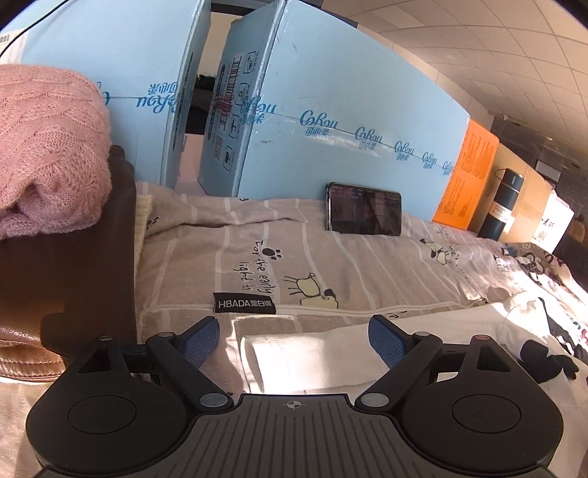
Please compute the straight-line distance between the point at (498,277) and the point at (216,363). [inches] 19.1 in
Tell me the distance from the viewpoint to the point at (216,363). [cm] 14.4 cm
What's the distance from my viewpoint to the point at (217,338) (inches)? 5.2 in
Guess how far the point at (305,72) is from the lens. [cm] 25.3 cm
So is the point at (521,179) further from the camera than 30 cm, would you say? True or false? true
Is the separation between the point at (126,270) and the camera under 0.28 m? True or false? true
